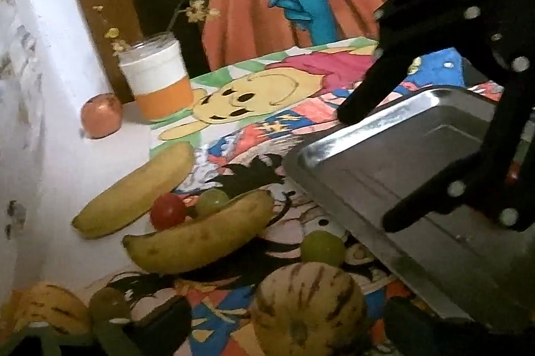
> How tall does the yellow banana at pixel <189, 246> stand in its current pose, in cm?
The yellow banana at pixel <189, 246> rises 2.8 cm from the work surface.
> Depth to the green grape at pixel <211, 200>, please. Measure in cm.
The green grape at pixel <211, 200> appears at a camera distance of 27.3 cm.
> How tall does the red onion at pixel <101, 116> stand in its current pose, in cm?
In this pose, the height of the red onion at pixel <101, 116> is 5.4 cm.
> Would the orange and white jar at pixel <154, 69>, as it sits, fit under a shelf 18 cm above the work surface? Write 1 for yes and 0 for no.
1
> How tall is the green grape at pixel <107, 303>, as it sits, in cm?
In this pose, the height of the green grape at pixel <107, 303> is 2.4 cm.
